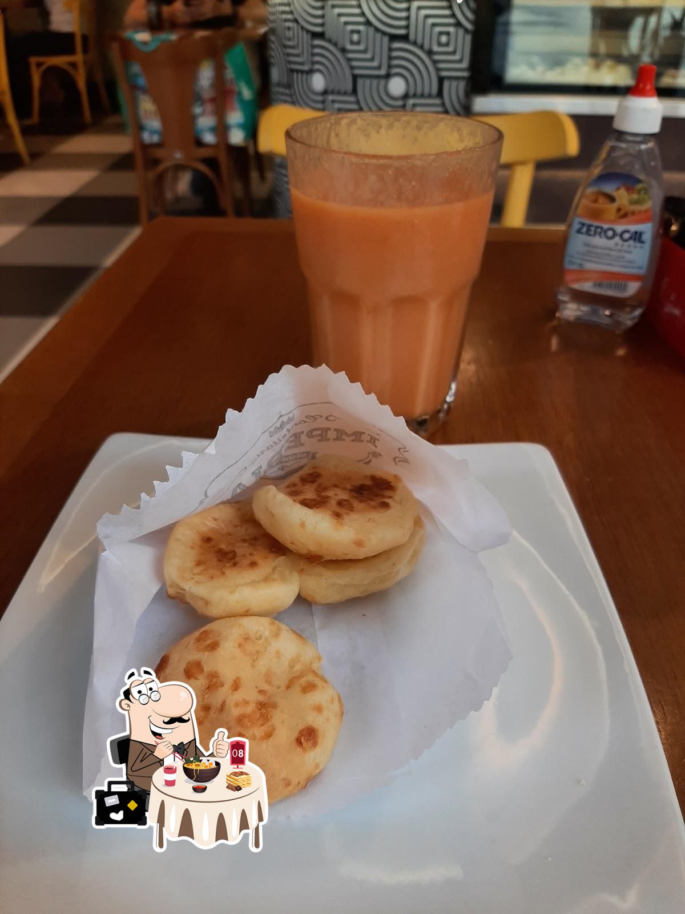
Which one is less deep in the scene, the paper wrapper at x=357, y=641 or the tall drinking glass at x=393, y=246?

The paper wrapper, it seems.

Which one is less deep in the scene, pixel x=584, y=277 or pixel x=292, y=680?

Pixel x=292, y=680, it seems.

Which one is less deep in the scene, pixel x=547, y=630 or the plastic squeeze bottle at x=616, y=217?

Pixel x=547, y=630, it seems.

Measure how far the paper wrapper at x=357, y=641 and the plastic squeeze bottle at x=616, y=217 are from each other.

10.9 in

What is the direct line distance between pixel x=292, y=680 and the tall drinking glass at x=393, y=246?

My estimate is 7.7 in.

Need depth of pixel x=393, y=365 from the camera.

I'd estimate 17.9 in.

